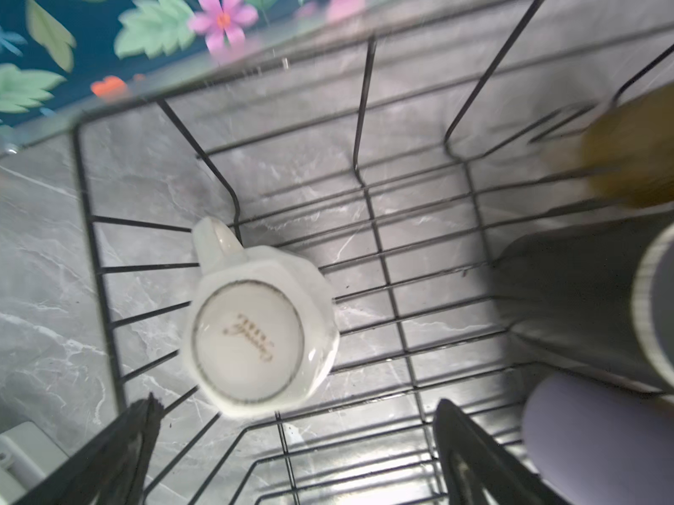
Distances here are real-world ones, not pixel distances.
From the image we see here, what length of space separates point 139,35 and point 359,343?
317 mm

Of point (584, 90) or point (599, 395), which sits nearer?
point (599, 395)

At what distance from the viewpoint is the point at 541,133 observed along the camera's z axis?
27.1 centimetres

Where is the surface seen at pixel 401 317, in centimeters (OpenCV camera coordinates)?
(5.2, 5.2, 25.1)

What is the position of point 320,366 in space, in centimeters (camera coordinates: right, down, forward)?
(-0.8, 4.5, 11.8)

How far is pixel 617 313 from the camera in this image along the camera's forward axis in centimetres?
14.3

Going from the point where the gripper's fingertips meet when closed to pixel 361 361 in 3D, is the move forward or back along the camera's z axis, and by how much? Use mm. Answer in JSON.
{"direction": "forward", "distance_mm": 154}

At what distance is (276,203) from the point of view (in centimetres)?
24.8

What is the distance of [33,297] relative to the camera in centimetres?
22.3

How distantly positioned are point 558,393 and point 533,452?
45 mm

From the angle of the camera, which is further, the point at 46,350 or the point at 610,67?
the point at 610,67

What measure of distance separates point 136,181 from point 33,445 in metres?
0.23

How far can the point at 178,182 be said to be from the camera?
24.2cm

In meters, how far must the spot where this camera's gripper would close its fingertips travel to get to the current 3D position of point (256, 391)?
0.02

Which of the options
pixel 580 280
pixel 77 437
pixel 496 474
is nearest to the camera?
pixel 496 474

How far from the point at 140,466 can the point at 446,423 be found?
0.307 ft

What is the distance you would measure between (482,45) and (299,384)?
307 mm

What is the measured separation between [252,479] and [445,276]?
231mm

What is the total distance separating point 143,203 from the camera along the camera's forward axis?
0.24 metres

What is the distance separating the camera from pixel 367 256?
0.25 metres

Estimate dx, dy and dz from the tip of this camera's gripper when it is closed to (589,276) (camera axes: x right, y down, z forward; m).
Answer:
(0.136, -0.041, 0.065)

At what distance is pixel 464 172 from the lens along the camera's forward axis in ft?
0.86

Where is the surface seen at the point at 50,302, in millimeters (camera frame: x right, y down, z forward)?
(-265, 43, 224)

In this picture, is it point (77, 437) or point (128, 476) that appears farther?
point (77, 437)

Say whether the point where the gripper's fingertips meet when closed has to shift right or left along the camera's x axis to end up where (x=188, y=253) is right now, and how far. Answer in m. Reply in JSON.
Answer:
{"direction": "left", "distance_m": 0.120}

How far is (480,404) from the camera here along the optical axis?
0.830 ft

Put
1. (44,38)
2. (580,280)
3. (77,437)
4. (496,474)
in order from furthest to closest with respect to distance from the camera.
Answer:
(77,437) > (44,38) > (580,280) > (496,474)
